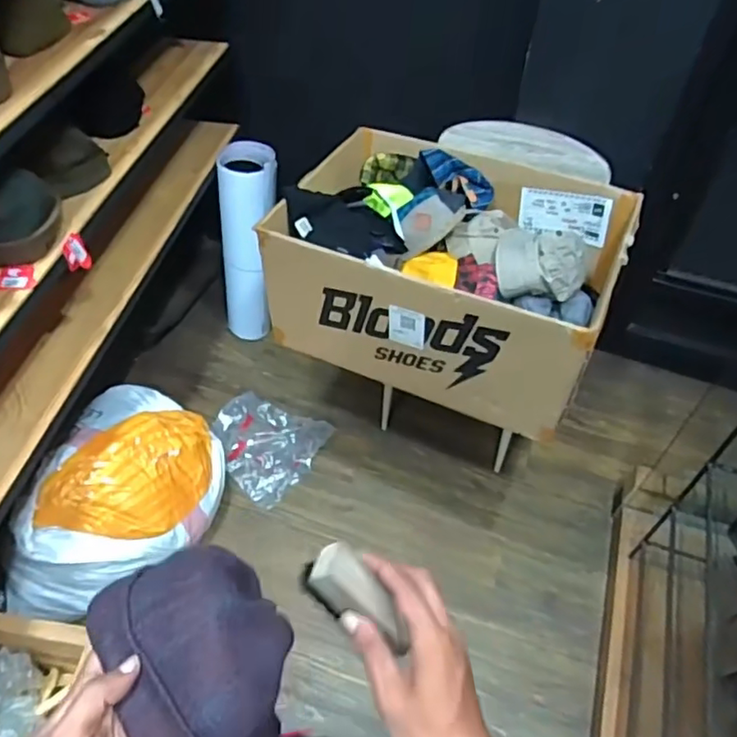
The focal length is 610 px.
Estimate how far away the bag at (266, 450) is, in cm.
174.3
